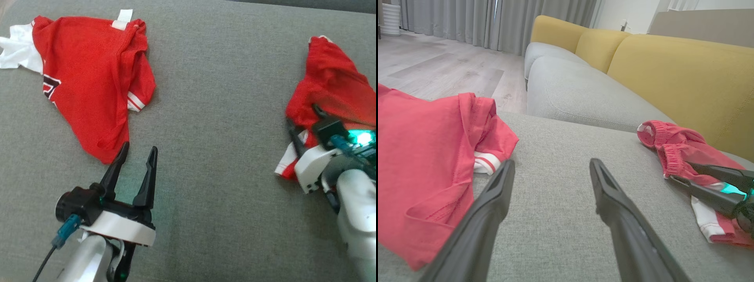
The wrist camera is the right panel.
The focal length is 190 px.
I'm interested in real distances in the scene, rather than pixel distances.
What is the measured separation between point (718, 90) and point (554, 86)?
1.945 feet

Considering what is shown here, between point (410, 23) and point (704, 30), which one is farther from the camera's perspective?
point (410, 23)

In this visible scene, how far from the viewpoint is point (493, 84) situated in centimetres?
164.5

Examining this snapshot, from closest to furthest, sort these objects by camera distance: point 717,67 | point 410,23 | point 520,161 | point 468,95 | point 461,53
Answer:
1. point 468,95
2. point 520,161
3. point 717,67
4. point 461,53
5. point 410,23

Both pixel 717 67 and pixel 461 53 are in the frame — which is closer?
pixel 717 67

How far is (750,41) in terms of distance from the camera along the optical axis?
940 mm

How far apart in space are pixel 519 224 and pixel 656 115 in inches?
28.68

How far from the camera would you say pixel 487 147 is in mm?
222

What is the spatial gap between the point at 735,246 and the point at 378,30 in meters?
3.17

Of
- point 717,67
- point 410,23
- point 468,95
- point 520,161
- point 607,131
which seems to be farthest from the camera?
point 410,23

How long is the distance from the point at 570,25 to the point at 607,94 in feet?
7.04

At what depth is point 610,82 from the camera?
1085 millimetres

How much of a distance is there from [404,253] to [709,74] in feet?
3.21

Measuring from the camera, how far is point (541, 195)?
0.649 ft

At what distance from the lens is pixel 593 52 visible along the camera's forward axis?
1932 mm

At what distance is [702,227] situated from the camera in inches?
8.64

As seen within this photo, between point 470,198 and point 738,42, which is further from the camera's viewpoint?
point 738,42

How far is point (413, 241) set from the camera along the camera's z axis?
0.354 ft

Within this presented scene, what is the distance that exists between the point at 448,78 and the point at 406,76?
0.929 ft

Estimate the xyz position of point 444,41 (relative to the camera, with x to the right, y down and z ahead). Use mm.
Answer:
(-1796, -1476, 2714)

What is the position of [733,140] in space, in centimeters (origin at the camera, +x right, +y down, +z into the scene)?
(59.3, 0.0, 70.3)

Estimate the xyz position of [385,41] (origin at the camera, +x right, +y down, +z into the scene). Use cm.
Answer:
(-201.1, -112.6, 195.0)

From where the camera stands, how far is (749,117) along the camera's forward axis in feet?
2.16
